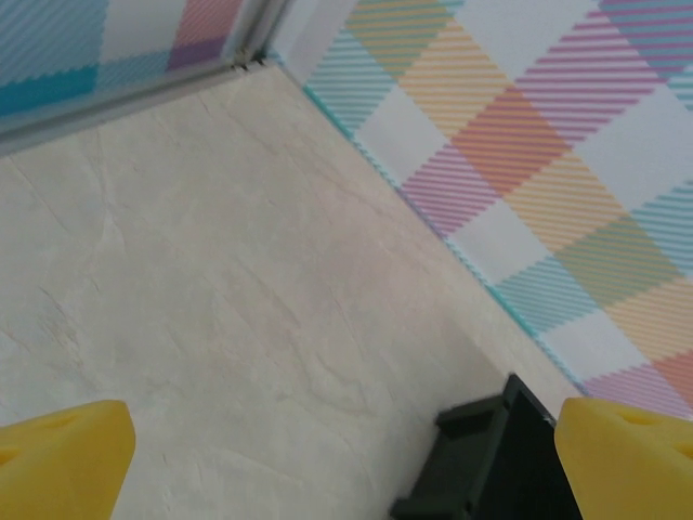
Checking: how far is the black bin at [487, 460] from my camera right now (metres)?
That's 0.292 metres.
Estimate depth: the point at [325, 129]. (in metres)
Somewhere near 0.493 metres.
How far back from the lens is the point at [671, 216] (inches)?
About 15.8 inches.
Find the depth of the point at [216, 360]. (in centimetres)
Maybe 30.4 centimetres.
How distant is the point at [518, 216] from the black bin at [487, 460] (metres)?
0.282 metres
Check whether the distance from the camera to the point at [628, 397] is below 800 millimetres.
yes
